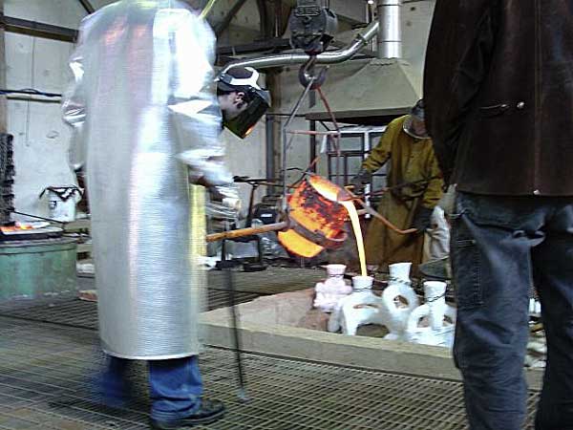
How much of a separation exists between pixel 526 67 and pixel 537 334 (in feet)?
7.53

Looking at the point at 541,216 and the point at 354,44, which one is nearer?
the point at 541,216

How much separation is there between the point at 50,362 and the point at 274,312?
1539 mm

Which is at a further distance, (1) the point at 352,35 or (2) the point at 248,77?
(1) the point at 352,35

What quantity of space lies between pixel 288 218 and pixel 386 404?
5.78 feet

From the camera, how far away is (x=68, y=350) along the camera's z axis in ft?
13.1

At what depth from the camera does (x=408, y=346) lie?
11.4ft

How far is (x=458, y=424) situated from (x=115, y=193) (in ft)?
4.68

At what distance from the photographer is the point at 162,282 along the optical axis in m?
2.63

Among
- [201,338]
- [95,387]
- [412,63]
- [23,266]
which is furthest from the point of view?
[412,63]

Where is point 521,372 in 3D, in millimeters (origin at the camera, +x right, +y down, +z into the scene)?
(544, 363, 1798)

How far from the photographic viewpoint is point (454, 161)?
1986 millimetres

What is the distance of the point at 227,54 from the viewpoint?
1111 centimetres

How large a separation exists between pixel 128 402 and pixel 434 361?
1270 millimetres

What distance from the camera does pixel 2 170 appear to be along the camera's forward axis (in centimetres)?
813

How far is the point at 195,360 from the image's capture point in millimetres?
2752

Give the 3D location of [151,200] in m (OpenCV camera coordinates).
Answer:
(-0.45, -0.05, 2.59)

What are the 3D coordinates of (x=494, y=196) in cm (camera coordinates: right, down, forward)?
(48, -4, 181)

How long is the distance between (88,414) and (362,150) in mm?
7576

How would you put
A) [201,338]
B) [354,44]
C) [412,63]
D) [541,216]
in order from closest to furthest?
[541,216] → [201,338] → [354,44] → [412,63]

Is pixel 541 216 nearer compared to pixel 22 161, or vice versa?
pixel 541 216

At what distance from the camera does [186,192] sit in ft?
8.71

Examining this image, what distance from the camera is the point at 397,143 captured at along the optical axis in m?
6.05
